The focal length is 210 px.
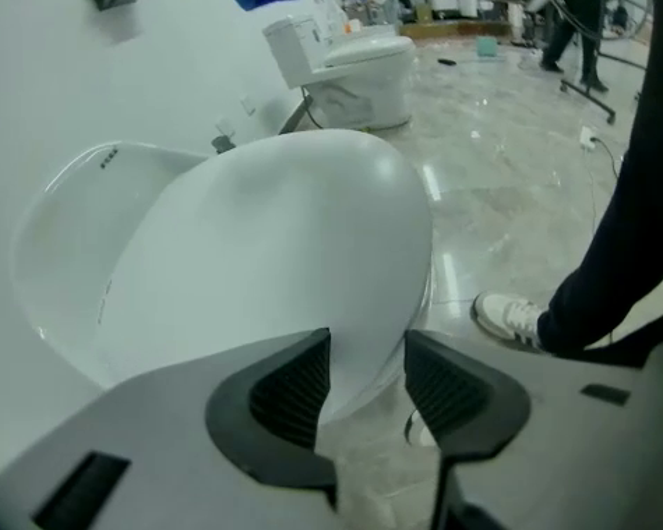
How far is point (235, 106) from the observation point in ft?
2.748

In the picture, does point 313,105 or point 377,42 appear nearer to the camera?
point 377,42

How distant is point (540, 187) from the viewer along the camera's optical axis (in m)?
0.483

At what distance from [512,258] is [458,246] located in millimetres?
161

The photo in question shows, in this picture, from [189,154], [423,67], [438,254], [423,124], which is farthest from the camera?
[423,67]

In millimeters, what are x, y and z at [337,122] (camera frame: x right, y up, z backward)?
(9, 850, -1080)

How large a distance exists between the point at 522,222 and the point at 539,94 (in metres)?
1.271

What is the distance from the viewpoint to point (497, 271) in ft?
1.508

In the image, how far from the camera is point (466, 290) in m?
0.479

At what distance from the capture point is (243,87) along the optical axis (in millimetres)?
854

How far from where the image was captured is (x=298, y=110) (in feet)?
4.536

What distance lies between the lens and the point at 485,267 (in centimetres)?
48.0

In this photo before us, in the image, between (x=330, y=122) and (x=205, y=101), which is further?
(x=330, y=122)

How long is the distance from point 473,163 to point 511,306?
0.602 m

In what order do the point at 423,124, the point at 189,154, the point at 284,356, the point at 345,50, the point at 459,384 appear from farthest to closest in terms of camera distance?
the point at 423,124, the point at 345,50, the point at 189,154, the point at 284,356, the point at 459,384

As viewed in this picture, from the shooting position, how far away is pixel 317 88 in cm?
91.2

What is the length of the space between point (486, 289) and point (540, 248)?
0.716 feet

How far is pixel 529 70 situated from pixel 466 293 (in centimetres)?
226.7

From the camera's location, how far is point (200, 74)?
0.611 meters

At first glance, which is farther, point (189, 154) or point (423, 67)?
point (423, 67)

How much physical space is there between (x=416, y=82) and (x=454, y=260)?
5.480 ft

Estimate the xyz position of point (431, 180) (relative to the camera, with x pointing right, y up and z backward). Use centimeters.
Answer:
(38.0, 31.8, -69.6)

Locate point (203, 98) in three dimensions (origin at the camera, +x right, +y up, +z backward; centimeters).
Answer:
(-57.5, 66.2, -66.4)
